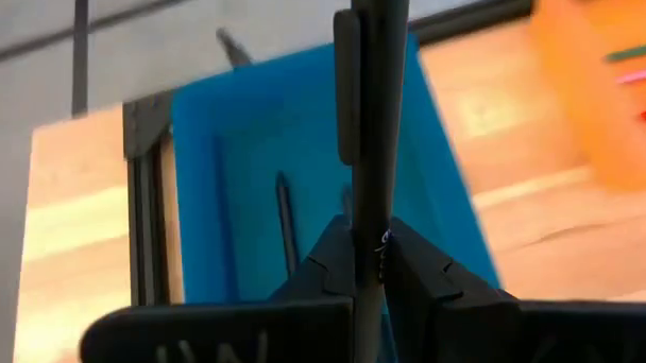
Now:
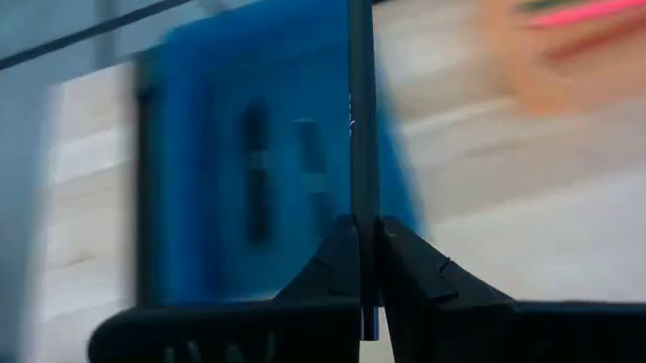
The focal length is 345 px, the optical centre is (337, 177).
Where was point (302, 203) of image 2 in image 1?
hidden
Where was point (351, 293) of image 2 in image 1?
on the gripper
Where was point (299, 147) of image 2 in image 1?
hidden
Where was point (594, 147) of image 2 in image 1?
out of view
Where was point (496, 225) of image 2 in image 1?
hidden
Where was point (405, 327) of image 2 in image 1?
on the gripper
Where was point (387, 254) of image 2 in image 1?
on the gripper
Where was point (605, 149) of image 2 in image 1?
out of view
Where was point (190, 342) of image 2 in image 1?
on the gripper
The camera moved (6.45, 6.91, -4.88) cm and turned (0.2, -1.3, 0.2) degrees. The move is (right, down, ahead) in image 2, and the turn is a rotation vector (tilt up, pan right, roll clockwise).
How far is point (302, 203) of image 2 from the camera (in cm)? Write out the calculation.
Same point in image 1: hidden, so can't triangulate
Depth by eye ≈ 30.3 cm
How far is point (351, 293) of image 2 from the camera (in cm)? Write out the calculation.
Same point in image 1: it moves with the camera, so can't triangulate
Depth by eye ≈ 6.2 cm
